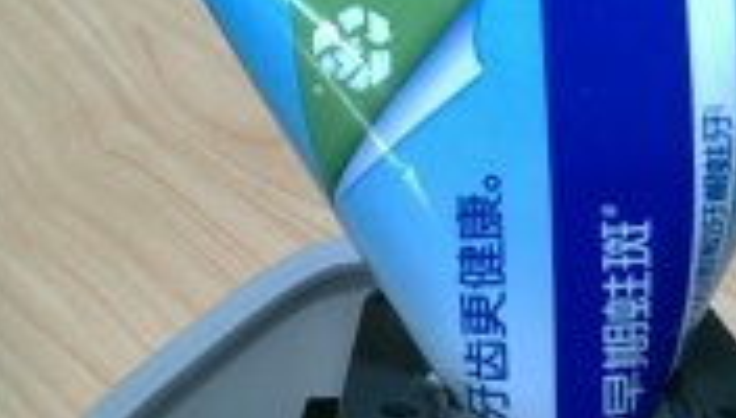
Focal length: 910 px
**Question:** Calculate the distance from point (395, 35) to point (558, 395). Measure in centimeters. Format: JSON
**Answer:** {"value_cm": 3.3}

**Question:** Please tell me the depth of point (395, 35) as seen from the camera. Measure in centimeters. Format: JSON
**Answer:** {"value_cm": 7.2}

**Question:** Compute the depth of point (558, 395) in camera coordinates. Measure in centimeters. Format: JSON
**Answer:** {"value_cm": 7.6}

